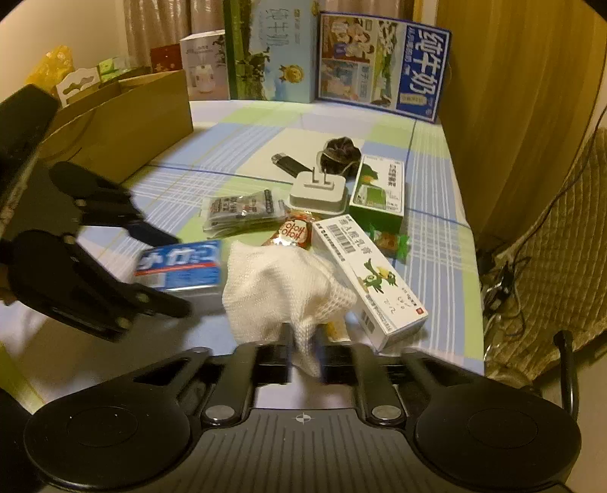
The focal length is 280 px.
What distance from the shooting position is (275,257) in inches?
5.86

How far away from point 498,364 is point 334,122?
510 mm

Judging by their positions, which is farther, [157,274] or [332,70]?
[332,70]

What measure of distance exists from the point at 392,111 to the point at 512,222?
1.789 ft

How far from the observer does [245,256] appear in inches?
6.10

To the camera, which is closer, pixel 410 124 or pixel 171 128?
pixel 171 128

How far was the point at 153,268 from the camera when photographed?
8.23 inches

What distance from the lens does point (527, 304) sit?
575mm

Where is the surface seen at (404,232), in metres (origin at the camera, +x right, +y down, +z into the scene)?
(0.108, -0.016, 0.292)

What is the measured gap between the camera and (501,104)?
1.715 feet

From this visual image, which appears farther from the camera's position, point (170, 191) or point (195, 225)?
point (170, 191)

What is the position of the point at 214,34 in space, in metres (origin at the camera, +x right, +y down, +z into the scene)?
(-0.206, -0.502, 0.508)

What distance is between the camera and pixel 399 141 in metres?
0.46

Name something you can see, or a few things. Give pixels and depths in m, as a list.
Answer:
- cardboard box [125, 125]: 0.334 m
- long white box [368, 277]: 0.212 m
- checked tablecloth [437, 266]: 0.258 m
- crumpled white cloth [281, 288]: 0.139 m

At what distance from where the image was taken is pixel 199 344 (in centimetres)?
19.6

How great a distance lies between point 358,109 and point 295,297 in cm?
57.2

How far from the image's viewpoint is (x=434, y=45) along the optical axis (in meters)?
0.42

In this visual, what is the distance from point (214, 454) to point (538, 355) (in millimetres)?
730
